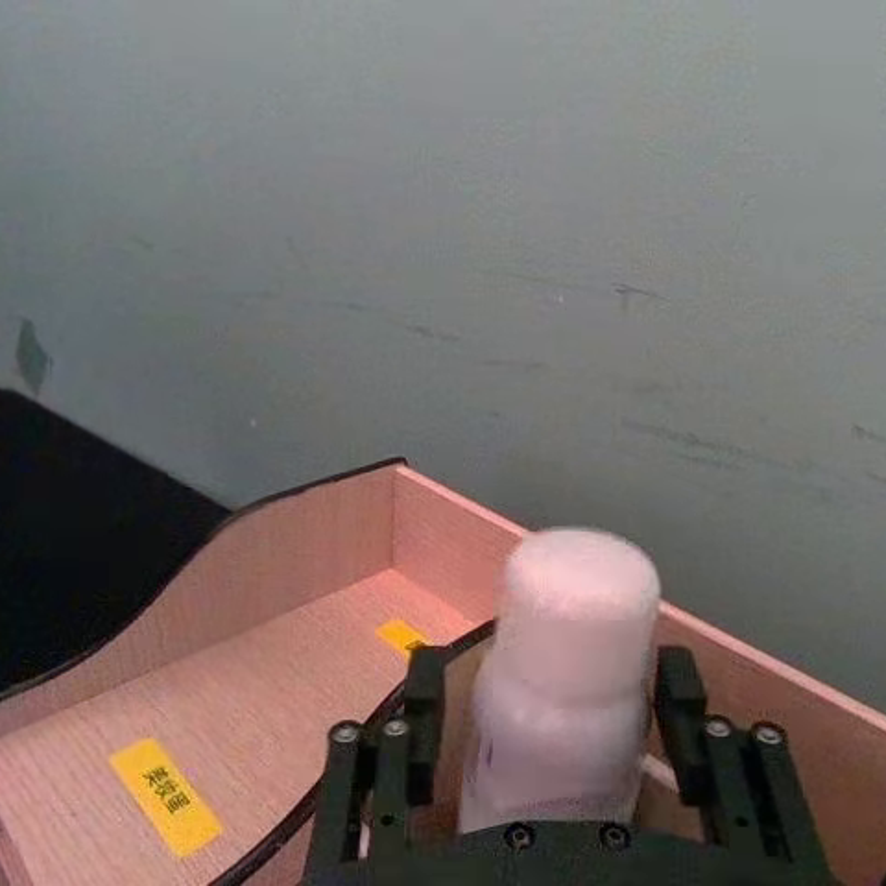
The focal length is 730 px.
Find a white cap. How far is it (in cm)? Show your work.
Location: (582, 591)
Opposite edges: (565, 696), (590, 529)
Size in pixels = √((590 - 565)² + (696 - 529)²) = 169 px
Actual size ≈ 3.9 cm
Distance = focal length × actual size / size in pixels = 730 × 3.9 / 169 = 16.8 cm
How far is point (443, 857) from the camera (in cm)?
10.3
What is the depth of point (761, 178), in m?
0.273
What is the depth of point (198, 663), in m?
0.276
